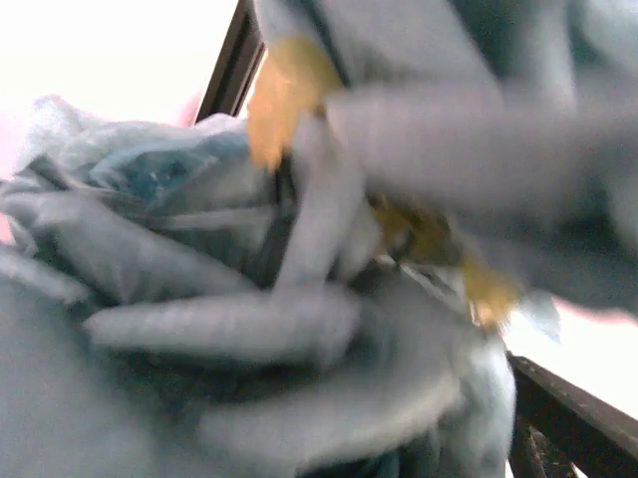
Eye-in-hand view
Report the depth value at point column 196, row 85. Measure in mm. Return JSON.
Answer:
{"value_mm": 332}
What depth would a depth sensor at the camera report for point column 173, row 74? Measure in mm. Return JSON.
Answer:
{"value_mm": 296}
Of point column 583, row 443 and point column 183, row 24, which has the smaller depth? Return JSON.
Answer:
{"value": "point column 583, row 443"}
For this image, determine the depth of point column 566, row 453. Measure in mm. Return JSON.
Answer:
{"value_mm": 74}
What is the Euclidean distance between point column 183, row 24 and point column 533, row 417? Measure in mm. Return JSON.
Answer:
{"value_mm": 304}
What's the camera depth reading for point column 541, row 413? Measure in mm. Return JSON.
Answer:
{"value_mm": 78}
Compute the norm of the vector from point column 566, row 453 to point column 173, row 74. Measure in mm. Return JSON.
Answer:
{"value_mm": 321}
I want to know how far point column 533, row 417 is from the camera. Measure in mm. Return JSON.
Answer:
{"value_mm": 81}
